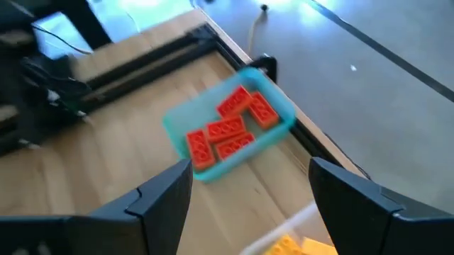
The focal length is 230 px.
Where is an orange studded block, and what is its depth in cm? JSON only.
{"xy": [262, 112], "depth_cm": 39.8}
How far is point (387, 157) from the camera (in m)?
1.219
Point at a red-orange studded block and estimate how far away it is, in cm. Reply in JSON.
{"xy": [225, 148], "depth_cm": 37.3}
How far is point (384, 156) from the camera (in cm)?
122.5
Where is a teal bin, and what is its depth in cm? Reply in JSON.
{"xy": [186, 117], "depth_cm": 39.7}
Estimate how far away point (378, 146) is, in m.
1.255
